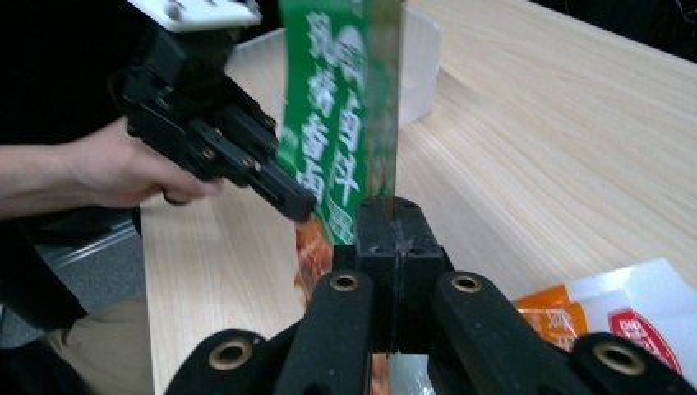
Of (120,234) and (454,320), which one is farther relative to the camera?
(120,234)

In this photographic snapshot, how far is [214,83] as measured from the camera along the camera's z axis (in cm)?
23.9

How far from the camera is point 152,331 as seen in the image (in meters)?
0.29

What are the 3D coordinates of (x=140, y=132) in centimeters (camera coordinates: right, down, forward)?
(-12.7, -4.1, 21.9)

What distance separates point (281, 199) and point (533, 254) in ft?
0.65

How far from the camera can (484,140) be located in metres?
0.36

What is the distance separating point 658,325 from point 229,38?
0.30 m

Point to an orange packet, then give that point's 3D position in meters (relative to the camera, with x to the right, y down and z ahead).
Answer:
(610, 318), at (0.154, 0.070, 0.207)

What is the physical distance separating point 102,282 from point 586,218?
132.8 cm

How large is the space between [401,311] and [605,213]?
28.5 cm

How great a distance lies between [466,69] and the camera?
450 mm

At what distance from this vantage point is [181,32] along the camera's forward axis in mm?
199

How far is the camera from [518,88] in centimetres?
40.7

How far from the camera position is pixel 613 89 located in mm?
376

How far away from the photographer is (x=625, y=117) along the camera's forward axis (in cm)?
34.7

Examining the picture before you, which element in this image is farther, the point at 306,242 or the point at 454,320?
the point at 306,242

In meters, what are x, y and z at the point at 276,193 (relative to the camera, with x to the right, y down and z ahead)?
(-0.042, -0.003, 0.211)

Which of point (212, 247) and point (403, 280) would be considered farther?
point (212, 247)
